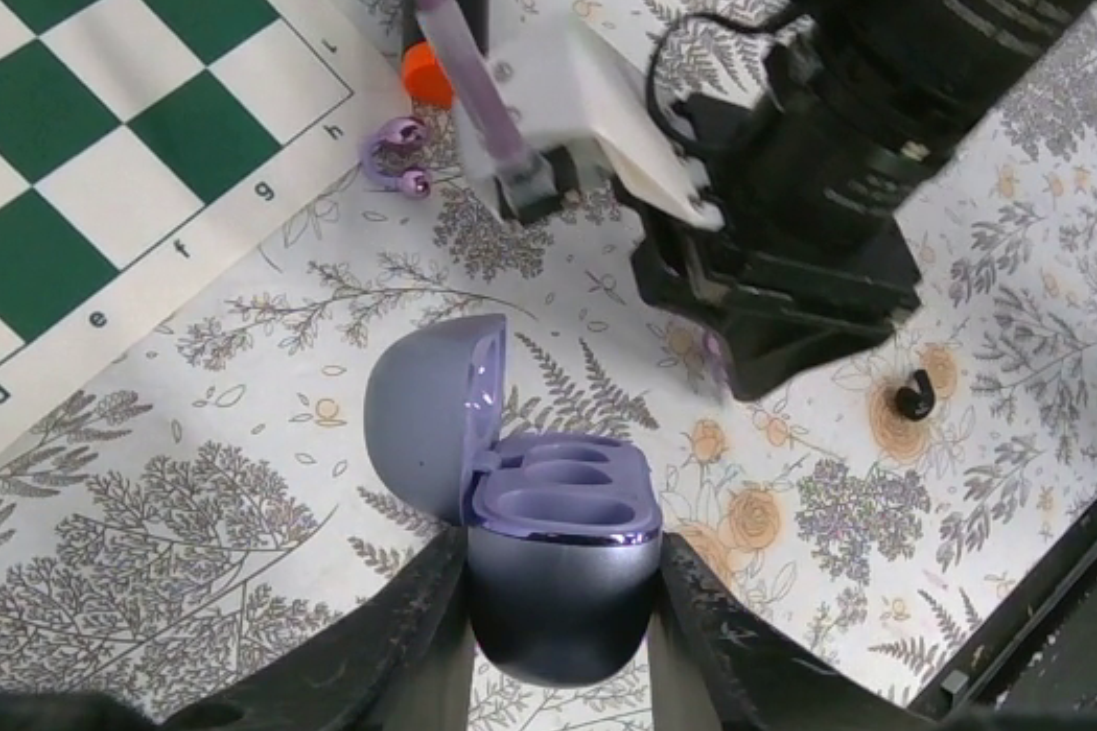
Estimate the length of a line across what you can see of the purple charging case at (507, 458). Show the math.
Actual size ≈ 5.4 cm
Endpoints: (429, 327), (627, 661)
Apparent size = sqrt((627 - 429)^2 + (661 - 327)^2) = 388 px
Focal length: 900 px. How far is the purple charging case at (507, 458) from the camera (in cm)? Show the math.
Depth = focal length * actual size / apparent size = 900 * 5.4 / 388 = 12.5 cm
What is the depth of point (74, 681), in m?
0.27
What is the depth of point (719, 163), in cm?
28.1
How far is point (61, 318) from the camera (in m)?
0.28
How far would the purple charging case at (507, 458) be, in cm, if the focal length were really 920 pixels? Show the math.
Depth = focal length * actual size / apparent size = 920 * 5.4 / 388 = 12.8 cm
